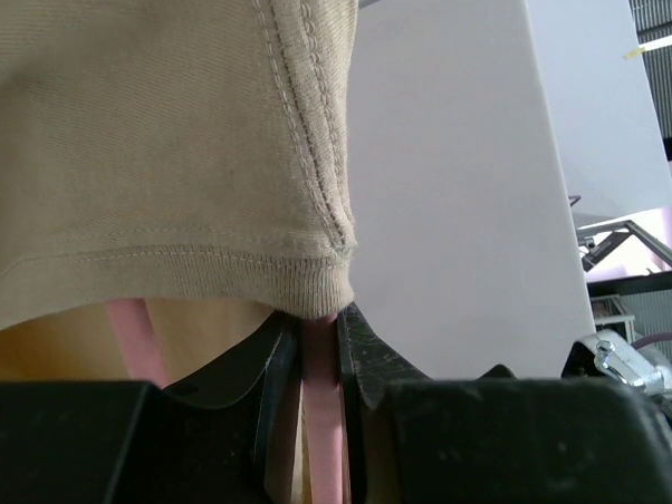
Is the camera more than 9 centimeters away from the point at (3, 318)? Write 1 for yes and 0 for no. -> 1
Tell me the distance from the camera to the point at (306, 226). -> 10.7 centimeters
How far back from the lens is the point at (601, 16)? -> 160.1 centimeters
